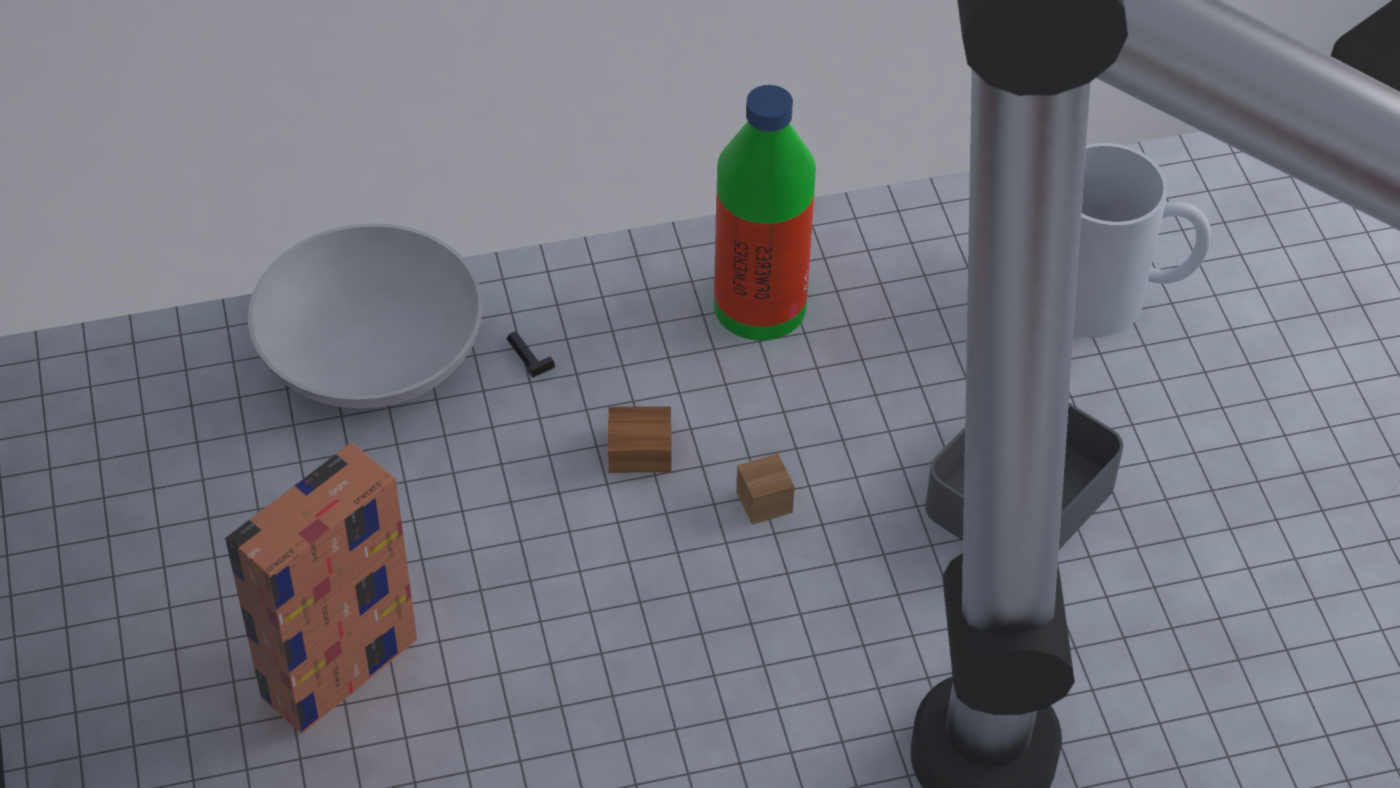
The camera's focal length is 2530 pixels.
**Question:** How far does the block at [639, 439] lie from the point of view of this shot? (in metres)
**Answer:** 1.67 metres

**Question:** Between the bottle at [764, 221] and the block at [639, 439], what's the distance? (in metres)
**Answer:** 0.17 metres

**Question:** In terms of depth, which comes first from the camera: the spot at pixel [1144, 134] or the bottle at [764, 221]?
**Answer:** the bottle at [764, 221]

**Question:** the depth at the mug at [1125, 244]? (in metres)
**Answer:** 1.69 metres

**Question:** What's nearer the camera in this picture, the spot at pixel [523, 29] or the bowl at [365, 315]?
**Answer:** the bowl at [365, 315]

